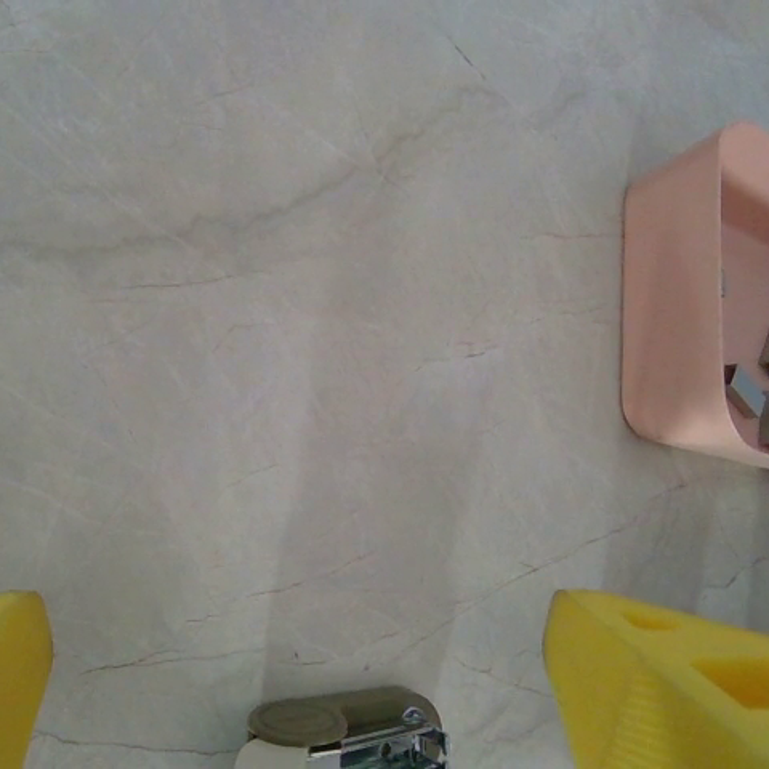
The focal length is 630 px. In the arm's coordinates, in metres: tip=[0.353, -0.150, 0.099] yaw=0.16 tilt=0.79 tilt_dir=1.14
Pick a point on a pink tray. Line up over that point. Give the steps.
Pink tray: pixel (670, 289)
Spot straight below the gripper: (144, 571)
Error right in the picture ≈ 0.194 m
Error up in the picture ≈ 0.096 m
Picture right, in the arm's axes = (cos(yaw), sin(yaw)) = (cos(0.16), sin(0.16)) = (0.987, 0.159)
Picture up, in the arm's axes = (-sin(yaw), cos(yaw)) = (-0.159, 0.987)
Move = error right × picture right + error up × picture up = 0.194 × (0.987, 0.159) + 0.096 × (-0.159, 0.987) = (0.176, 0.126) m
Goal = tip + move = (0.353, -0.150) + (0.176, 0.126) = (0.529, -0.024) m
Distance to move = √(0.176² + 0.126²) = 0.216 m
Lined up before moving (within 0.02 m)? 0.216 ≥ 0.02, so no
